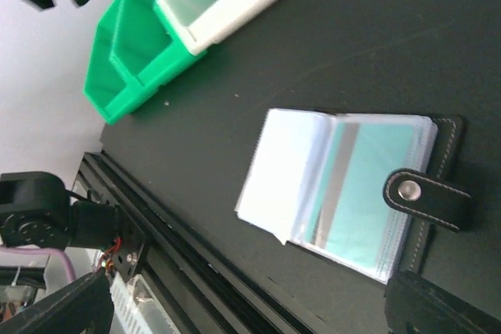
**Question:** If the black snap strap at (428, 197) were pushed sideways toward the image's nearest edge, would it go right or left?
**Answer:** right

**Question:** To push the black snap strap at (428, 197) toward the gripper, which side of it should your hand go on, left or right, as seen from the camera?
**Answer:** right

**Question:** If only the left half of the picture were blacked out, would the teal credit card at (366, 196) be mostly blacked out too?
**Answer:** no

